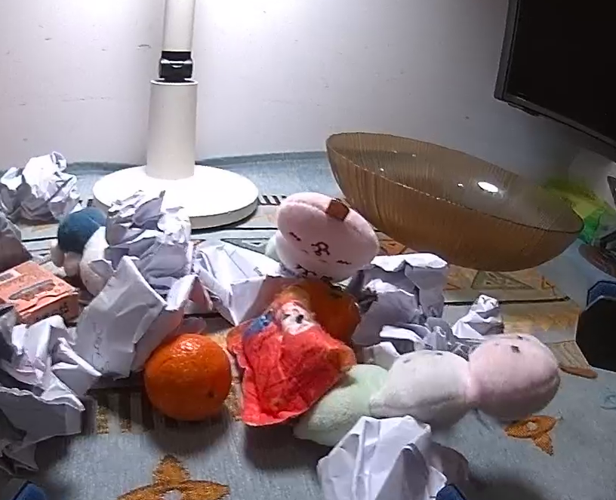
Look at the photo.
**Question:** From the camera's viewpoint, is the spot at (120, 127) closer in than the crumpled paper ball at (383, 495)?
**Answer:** No.

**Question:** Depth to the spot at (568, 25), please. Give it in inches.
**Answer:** 19.0 in.

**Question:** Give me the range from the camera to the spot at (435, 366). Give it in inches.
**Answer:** 6.6 in.

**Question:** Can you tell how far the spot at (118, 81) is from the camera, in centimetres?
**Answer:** 46.0 cm.

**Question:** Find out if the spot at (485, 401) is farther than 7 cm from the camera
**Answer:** Yes.

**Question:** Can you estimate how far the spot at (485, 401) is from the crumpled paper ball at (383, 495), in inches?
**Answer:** 2.2 in.

